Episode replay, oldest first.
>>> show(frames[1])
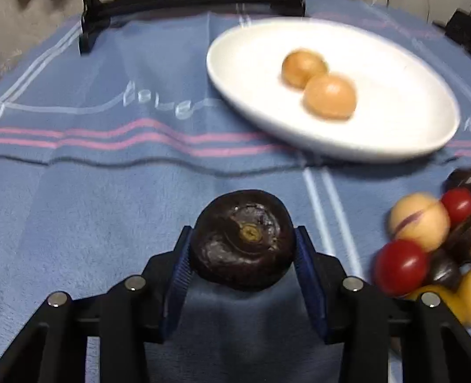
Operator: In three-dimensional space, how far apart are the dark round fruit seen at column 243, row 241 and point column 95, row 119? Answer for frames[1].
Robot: Roughly 17.5 cm.
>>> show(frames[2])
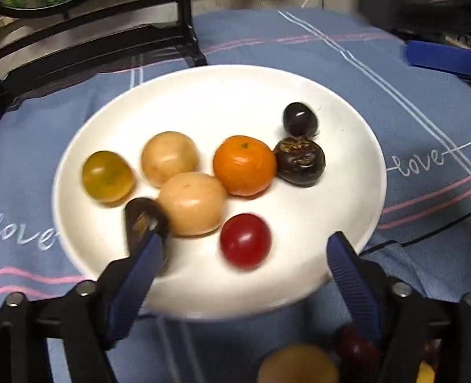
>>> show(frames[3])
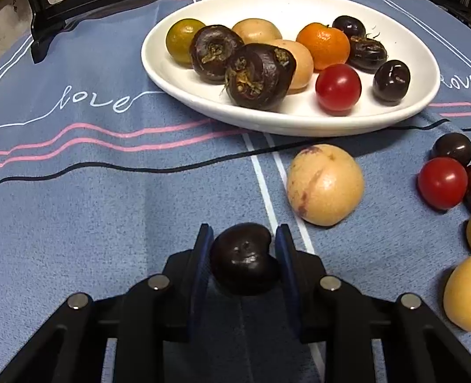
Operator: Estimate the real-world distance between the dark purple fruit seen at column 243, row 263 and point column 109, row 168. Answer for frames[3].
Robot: Roughly 9.7 cm.
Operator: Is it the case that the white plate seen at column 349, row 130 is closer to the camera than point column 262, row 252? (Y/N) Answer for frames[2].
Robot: N.
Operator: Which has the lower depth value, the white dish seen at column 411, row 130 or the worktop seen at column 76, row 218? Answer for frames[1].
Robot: The worktop.
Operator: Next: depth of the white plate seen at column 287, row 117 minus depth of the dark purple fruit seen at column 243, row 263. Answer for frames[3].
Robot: Roughly 2.2 cm.
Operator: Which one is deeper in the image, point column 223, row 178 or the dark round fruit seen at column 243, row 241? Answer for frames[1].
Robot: Point column 223, row 178.
